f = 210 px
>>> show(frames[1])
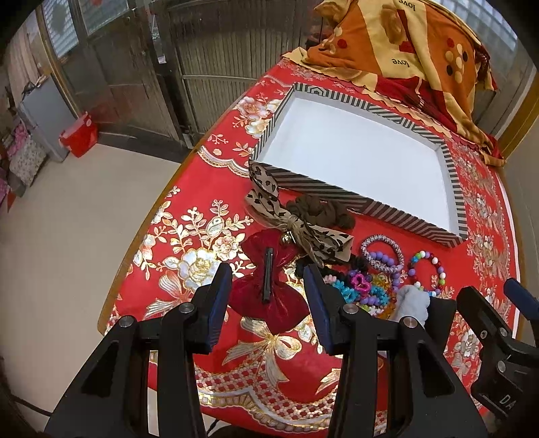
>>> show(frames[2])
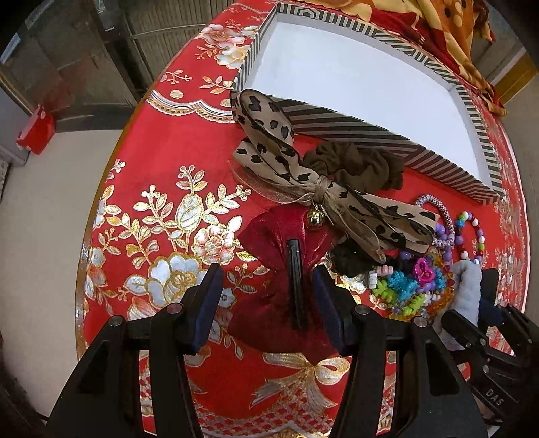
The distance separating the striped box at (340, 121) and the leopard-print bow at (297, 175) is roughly 0.05 metres.
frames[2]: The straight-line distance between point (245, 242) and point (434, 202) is 0.17 metres.
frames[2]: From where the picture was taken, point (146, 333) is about 0.07 metres away.
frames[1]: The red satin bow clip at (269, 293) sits 0.19 metres from the camera.
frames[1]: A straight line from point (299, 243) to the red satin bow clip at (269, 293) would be 0.06 metres long.
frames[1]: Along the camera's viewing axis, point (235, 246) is 0.23 metres out.
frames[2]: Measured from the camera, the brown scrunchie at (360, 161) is 0.12 metres away.
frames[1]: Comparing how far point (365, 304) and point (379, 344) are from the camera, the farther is point (365, 304).
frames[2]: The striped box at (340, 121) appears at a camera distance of 0.12 metres.
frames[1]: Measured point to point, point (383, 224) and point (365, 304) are 0.11 metres apart.
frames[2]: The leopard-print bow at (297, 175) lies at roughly 0.12 metres from the camera.
